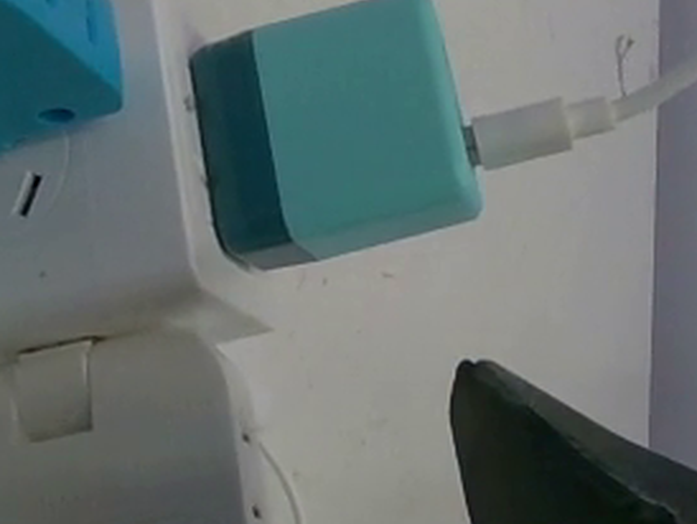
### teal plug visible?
yes

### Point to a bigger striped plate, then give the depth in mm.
not in frame

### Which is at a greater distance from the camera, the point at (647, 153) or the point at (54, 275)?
point at (647, 153)

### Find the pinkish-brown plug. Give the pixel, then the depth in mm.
can't see any pinkish-brown plug

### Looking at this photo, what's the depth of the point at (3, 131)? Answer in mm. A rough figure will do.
152

